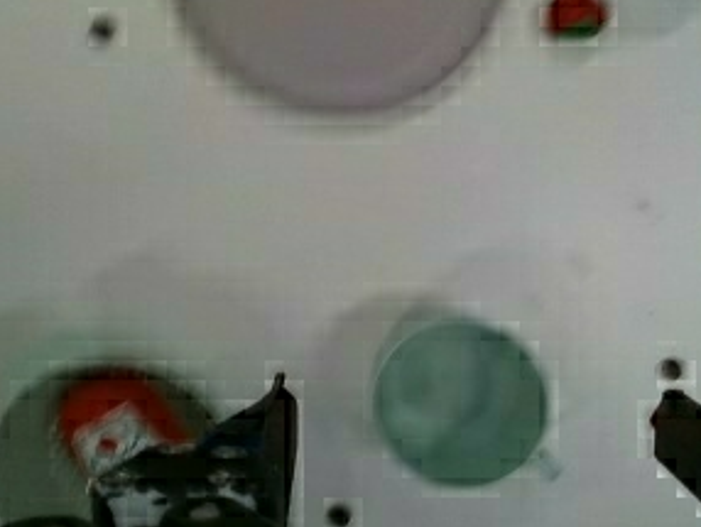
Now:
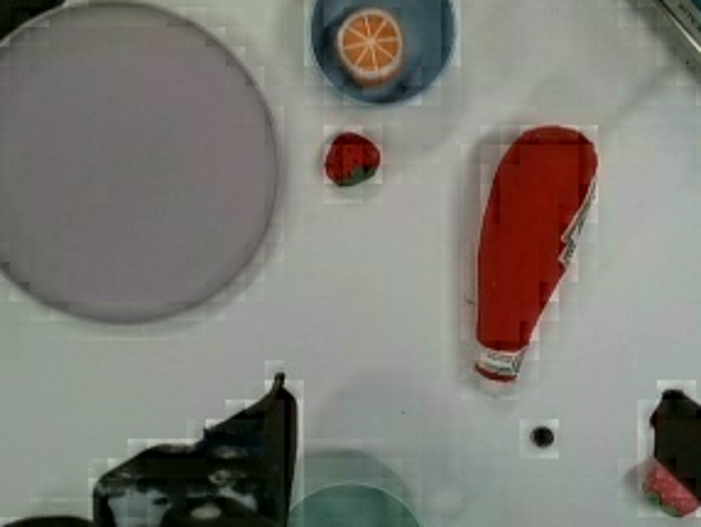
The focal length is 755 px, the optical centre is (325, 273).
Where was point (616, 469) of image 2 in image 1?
out of view
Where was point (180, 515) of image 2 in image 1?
on the gripper
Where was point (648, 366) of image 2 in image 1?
out of view
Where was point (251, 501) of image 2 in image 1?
on the gripper
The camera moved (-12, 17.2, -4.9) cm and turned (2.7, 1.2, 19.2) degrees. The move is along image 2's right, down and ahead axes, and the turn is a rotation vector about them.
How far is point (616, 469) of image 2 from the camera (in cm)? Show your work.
In image 1: out of view, so can't triangulate
Depth: about 59.1 cm
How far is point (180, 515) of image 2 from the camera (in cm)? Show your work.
In image 1: it moves with the camera, so can't triangulate
Depth: about 10.1 cm
